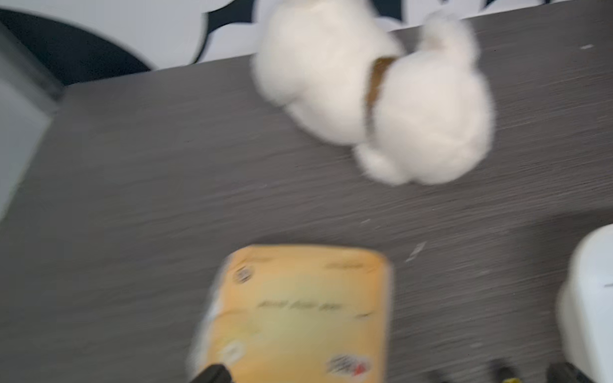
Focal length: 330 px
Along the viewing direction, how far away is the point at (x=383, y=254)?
It's about 29.4 cm away.
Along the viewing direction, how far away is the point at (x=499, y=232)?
It's about 27.4 cm away.
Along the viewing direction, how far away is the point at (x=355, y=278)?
It's about 24.7 cm away.
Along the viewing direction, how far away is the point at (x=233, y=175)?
It's about 39.2 cm away.
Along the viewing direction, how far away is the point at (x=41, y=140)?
It's about 50.4 cm away.
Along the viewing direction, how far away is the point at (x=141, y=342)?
It's about 31.2 cm away.
